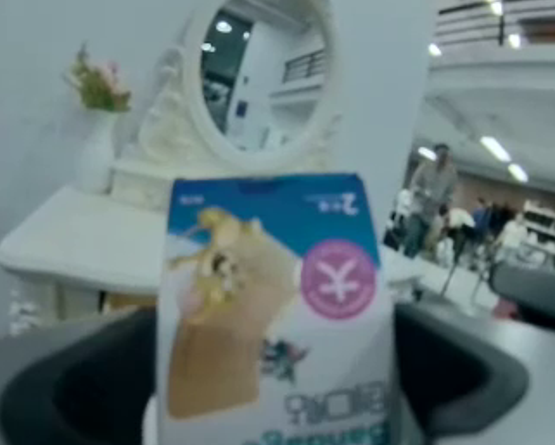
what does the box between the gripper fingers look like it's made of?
It looks like printed cardboard.
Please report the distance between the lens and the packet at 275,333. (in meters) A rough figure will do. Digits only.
0.08
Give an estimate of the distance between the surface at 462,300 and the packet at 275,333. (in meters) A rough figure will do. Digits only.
4.33
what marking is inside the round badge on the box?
It's a white symbol like a Y with two crossbars, similar to a yen sign.
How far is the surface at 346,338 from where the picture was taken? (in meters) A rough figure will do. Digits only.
0.08
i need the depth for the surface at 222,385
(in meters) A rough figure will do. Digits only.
0.08
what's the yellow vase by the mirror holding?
The vase is white, not yellow, and it's holding flowers.
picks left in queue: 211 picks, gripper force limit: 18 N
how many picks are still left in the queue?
There are 211 picks left.
